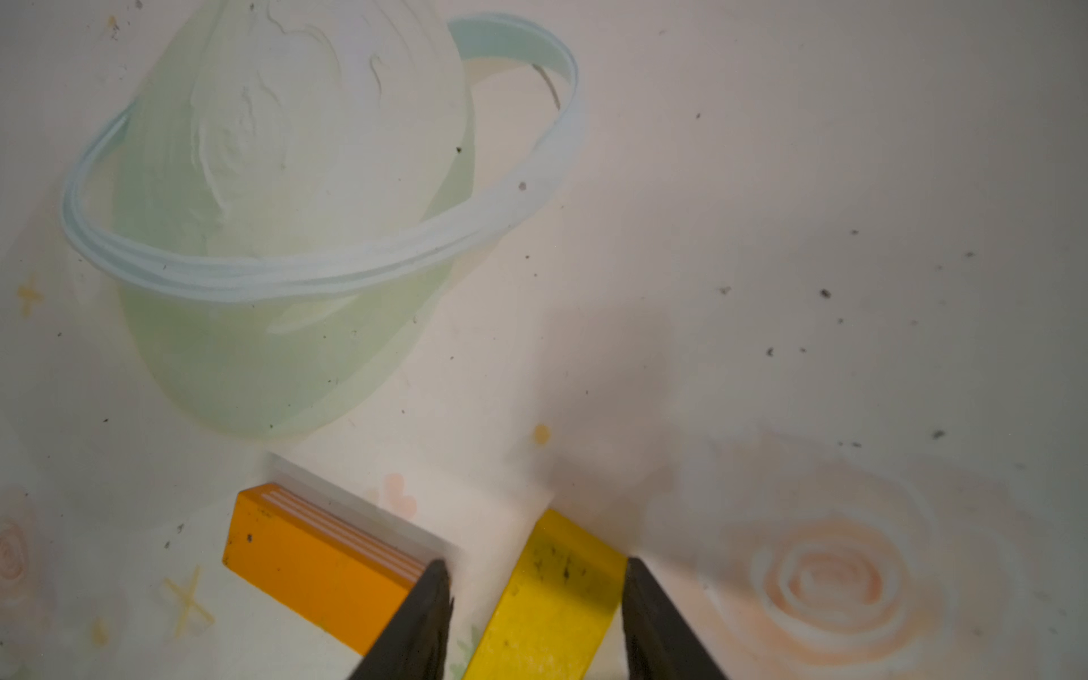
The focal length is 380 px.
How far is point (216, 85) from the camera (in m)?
0.174
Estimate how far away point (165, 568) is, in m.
0.175
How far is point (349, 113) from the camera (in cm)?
15.3
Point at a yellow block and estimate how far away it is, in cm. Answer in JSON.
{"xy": [553, 615], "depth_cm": 11.3}
